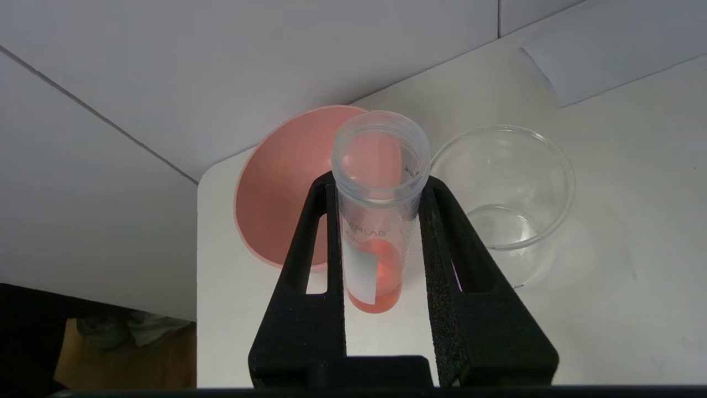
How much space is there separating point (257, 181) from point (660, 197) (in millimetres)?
324

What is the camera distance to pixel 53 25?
10.73 inches

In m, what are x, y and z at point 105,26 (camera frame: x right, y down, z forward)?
(-0.195, -0.135, 0.282)

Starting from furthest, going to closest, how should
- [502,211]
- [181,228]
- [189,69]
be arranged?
[181,228], [189,69], [502,211]

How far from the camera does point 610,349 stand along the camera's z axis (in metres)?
0.23

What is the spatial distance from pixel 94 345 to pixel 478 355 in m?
1.73

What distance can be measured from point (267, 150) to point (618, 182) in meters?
0.29

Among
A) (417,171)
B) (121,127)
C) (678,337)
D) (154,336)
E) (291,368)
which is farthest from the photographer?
(154,336)

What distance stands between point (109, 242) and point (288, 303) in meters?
0.58

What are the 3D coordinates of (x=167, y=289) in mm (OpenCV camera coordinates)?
(-381, 195, 737)

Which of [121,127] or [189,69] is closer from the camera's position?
[189,69]

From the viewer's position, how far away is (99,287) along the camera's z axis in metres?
0.65

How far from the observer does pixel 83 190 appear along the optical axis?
0.43 meters

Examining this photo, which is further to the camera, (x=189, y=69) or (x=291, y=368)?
(x=189, y=69)

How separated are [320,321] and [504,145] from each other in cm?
19.3

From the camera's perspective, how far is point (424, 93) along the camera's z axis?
0.39m

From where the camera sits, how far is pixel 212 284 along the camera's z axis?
36.9 cm

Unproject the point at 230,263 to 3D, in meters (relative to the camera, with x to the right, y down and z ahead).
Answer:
(-0.125, 0.071, 0.373)

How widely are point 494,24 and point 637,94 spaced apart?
0.487ft

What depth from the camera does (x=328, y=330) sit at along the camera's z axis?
0.07 metres

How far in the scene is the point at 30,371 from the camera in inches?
30.39

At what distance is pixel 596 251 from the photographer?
0.26 metres

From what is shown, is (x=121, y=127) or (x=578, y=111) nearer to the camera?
(x=578, y=111)
